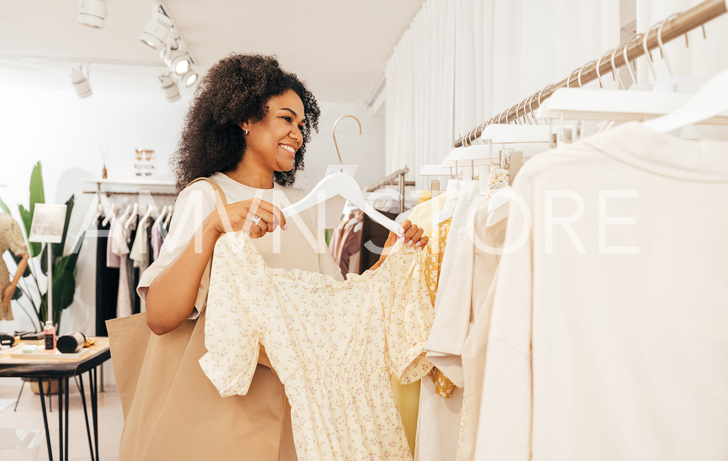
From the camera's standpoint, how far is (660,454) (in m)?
0.69

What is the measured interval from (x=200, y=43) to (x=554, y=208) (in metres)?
3.40

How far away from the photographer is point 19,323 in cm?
464

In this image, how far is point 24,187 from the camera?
4.71 metres

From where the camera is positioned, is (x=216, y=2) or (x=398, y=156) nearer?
(x=216, y=2)

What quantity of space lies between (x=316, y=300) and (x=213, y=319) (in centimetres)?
22

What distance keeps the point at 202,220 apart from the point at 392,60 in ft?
9.86

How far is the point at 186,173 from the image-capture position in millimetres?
1370

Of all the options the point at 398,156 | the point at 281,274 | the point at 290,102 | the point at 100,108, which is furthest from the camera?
the point at 100,108

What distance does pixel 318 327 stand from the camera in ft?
3.38

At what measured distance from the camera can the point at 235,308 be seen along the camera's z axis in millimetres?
932

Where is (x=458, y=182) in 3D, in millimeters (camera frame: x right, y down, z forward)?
(242, -122, 1225)

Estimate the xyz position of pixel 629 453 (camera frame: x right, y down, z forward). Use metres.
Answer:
(0.38, 0.32, 0.69)

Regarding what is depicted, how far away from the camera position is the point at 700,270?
691mm

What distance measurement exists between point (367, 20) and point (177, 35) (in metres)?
1.20

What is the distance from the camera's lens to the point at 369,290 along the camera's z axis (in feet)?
3.53

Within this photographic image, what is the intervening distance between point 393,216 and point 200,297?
5.49 feet

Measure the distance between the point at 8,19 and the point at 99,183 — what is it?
1.76m

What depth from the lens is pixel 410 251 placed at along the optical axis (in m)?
1.12

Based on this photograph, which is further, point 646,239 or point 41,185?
point 41,185

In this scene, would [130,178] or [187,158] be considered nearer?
[187,158]

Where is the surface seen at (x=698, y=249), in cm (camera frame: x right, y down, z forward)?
(48, 3, 69)

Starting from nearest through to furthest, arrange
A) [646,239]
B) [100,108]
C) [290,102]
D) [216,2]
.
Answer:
[646,239], [290,102], [216,2], [100,108]
